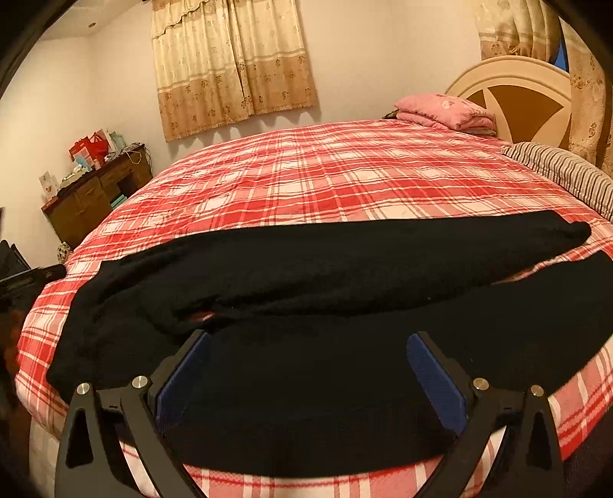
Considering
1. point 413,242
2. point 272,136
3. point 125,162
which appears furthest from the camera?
point 125,162

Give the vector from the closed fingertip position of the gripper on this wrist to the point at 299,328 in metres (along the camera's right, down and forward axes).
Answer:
(-0.010, 0.022, 0.079)

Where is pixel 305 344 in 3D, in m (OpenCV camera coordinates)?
(-0.004, 0.070, 0.194)

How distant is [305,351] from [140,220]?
54.7 centimetres

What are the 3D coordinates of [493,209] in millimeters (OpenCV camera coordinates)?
(338, -99, 327)

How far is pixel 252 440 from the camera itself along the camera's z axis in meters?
0.133

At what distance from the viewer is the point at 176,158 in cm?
200.8

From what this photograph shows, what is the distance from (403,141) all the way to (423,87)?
5.831 feet

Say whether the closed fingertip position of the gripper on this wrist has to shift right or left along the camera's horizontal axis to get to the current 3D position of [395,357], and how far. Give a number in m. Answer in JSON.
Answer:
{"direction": "right", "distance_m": 0.069}

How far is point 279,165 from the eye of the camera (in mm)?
610

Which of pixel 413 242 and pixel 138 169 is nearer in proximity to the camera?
pixel 413 242

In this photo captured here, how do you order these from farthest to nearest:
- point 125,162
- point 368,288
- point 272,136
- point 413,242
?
point 125,162 → point 272,136 → point 413,242 → point 368,288

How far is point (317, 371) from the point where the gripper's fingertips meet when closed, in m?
0.067

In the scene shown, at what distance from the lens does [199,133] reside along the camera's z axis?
1.903 metres

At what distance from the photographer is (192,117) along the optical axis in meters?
1.737

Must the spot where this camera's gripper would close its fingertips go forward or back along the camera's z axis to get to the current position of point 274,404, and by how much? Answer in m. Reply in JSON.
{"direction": "forward", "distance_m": 0.026}

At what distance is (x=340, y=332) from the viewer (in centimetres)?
20.0

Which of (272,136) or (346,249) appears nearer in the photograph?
(346,249)

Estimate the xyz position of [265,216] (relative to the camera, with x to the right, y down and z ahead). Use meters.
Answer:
(-0.073, -0.078, 0.383)

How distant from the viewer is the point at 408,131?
2.963 feet

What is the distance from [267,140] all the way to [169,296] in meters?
0.989

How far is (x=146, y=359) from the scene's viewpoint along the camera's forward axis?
18.9 cm

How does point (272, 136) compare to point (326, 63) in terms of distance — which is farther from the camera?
point (326, 63)

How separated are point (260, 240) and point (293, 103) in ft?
6.795

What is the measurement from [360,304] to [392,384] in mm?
83

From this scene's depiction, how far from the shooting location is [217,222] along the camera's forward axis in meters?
0.390

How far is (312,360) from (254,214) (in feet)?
0.940
